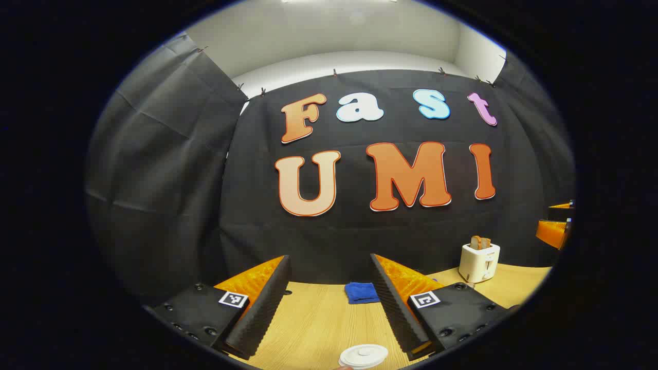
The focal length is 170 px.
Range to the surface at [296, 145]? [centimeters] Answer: 77.8 cm.
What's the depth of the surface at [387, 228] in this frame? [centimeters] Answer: 64.8 cm.
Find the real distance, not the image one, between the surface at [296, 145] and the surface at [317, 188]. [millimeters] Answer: 266 mm.
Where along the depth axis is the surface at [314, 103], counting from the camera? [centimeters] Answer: 79.2 cm.
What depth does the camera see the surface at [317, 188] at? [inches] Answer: 29.1 in.
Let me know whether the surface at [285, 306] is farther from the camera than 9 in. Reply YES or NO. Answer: YES.
